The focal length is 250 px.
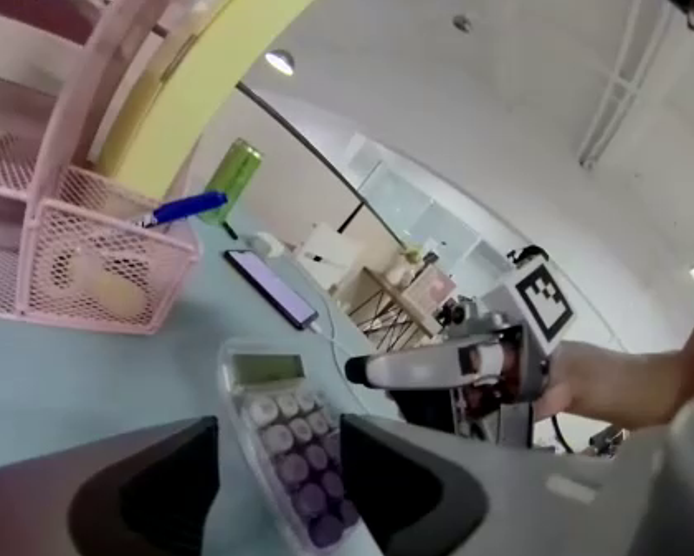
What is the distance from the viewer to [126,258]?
10.0 centimetres

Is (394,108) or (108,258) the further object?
(394,108)

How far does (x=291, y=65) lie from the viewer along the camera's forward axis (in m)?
3.220

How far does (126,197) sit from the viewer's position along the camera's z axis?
0.116m

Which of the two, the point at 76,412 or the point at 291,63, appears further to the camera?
the point at 291,63

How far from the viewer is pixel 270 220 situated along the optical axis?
80.3 cm

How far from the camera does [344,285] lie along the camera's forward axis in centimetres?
158.3

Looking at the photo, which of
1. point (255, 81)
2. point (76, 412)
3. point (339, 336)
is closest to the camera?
point (76, 412)

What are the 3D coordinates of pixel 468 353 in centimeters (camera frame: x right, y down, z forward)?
(9.1, 5.3, 17.8)

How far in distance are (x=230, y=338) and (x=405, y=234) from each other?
5051mm

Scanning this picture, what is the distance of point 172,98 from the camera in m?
0.108

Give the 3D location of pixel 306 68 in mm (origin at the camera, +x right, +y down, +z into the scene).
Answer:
(-557, -4127, 4132)

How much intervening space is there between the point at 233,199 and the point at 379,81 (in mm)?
4483

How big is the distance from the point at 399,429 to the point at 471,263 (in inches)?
212.70

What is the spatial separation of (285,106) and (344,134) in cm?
159.3

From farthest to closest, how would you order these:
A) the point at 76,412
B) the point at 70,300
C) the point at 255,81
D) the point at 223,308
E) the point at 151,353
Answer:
the point at 255,81, the point at 223,308, the point at 151,353, the point at 70,300, the point at 76,412

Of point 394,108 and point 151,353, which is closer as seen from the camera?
point 151,353

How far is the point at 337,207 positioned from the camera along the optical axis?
1.028 meters

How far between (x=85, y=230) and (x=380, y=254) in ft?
5.416

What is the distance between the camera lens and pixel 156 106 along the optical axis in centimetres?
10.5

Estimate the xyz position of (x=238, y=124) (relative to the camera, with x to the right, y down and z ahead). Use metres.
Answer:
(-0.239, -0.375, 0.512)

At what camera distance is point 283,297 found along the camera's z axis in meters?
0.335

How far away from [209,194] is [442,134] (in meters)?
3.949
